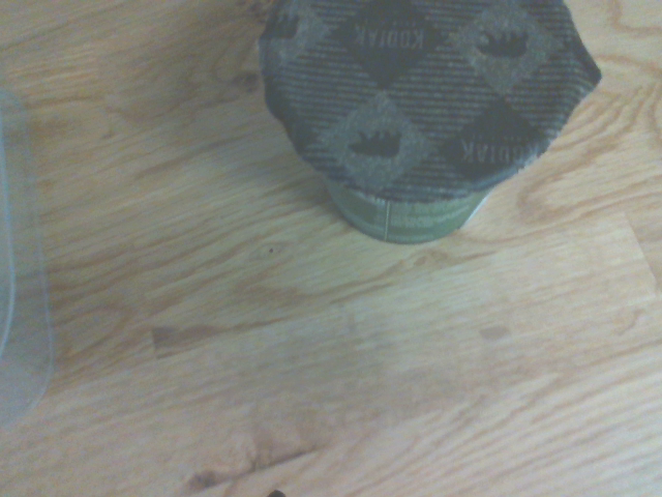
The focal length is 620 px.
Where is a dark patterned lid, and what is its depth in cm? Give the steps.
Pixel: (417, 100)
Edge pixels: (267, 100), (580, 100)
Size in the image = 580 - 267 = 313 px
Actual size ≈ 10.0 cm
Distance from the camera = focal length × actual size / size in the image = 620 × 10.0 / 313 = 19.8 cm
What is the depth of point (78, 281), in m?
0.26
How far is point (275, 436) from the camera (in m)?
0.24
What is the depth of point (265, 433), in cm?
24.5
